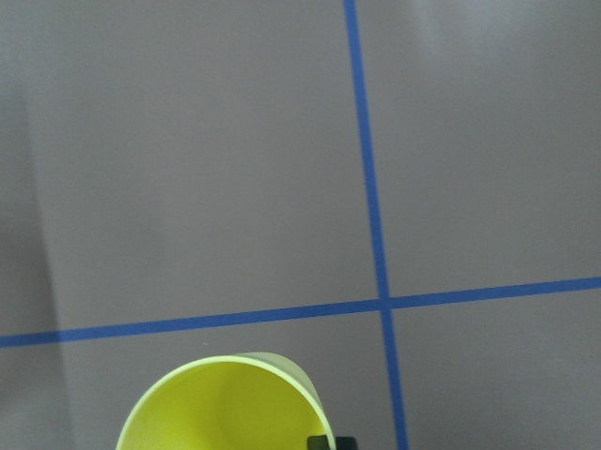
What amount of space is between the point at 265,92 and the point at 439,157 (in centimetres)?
16.4

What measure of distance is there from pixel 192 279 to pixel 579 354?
0.349 m

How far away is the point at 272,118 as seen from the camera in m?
0.383

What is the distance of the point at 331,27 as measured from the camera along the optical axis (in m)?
0.385

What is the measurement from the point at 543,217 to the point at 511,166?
54mm

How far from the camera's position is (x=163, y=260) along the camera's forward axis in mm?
379

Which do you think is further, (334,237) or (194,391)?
(334,237)

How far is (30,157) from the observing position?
37.7cm

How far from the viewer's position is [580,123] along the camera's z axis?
1.279 ft

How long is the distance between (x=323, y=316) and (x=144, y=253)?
0.165 meters

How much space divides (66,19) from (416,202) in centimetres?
34.6

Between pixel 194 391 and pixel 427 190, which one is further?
pixel 427 190

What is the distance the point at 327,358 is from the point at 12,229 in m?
0.295

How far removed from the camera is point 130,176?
379mm

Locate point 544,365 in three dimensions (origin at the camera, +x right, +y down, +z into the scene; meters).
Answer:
(0.216, 0.122, 0.387)

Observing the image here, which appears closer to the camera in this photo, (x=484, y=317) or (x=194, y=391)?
(x=194, y=391)

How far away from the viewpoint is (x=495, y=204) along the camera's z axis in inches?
15.24

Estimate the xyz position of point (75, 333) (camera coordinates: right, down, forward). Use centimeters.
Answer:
(-19.5, 9.1, 37.7)

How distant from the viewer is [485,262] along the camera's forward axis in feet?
1.268

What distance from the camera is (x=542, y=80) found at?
389 millimetres

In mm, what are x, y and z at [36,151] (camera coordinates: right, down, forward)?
(-229, -66, 378)
